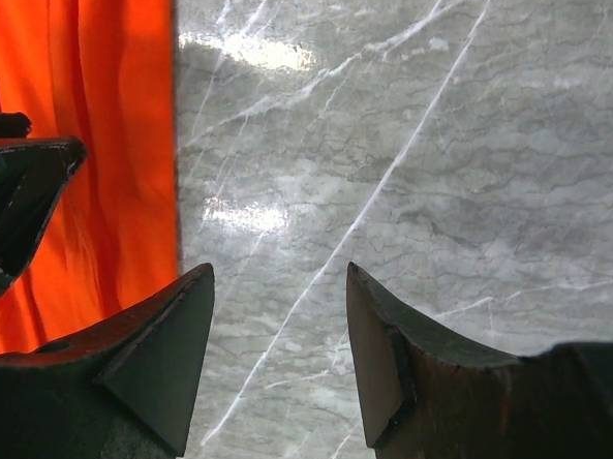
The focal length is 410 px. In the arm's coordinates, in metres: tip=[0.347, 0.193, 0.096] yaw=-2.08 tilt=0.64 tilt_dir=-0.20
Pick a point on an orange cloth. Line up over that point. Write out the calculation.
Orange cloth: at (71, 53)
Spot straight below the gripper: (317, 218)
Offset right in the image ≈ -0.127 m
Offset up in the image ≈ 0.088 m
Image right, in the arm's axes = (cos(yaw), sin(yaw)) = (cos(-2.08), sin(-2.08)) = (-0.487, -0.873)
Image up, in the arm's axes = (-sin(yaw), cos(yaw)) = (0.873, -0.487)
Move = offset right × image right + offset up × image up = -0.127 × (-0.487, -0.873) + 0.088 × (0.873, -0.487) = (0.139, 0.068) m
Goal = tip + move = (0.347, 0.193) + (0.139, 0.068) = (0.486, 0.261) m
Length of the move = √(0.139² + 0.068²) = 0.155 m
Lined up before moving (within 0.02 m)? 0.155 ≥ 0.02, so no
